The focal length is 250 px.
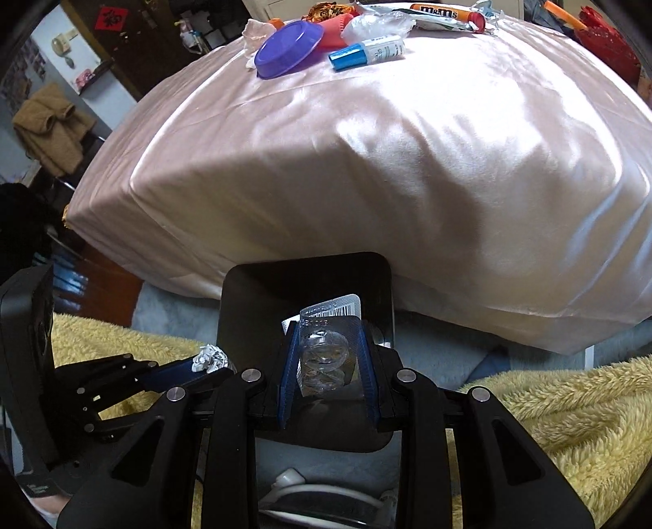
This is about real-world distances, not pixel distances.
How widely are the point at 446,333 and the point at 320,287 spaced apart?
27.6 centimetres

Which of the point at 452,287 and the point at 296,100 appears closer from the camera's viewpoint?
the point at 296,100

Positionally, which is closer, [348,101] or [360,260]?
[348,101]

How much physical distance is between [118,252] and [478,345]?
0.665 meters

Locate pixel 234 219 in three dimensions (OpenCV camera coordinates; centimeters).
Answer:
(-7.2, -3.9, 18.7)

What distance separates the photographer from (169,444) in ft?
0.142

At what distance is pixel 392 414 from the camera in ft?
0.207

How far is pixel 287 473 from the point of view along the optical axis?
1.150 feet

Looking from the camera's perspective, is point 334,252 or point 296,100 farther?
point 334,252

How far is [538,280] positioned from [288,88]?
23.3cm

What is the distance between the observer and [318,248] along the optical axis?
0.751 feet

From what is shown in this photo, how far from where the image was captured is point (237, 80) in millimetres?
193

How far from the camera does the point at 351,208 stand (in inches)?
5.83

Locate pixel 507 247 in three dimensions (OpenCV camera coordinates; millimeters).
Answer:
(112, -13, 125)

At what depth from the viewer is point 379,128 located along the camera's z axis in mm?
101

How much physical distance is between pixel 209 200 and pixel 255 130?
0.065 metres

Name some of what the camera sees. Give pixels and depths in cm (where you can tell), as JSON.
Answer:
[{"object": "pink satin cloth", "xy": [346, 162], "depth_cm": 11.3}, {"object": "fluffy yellow blanket", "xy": [571, 411]}, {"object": "brown garment", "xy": [49, 126]}, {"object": "dark door", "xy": [122, 36]}, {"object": "clear blister pack", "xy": [323, 358]}]

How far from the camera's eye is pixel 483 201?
10.3 centimetres
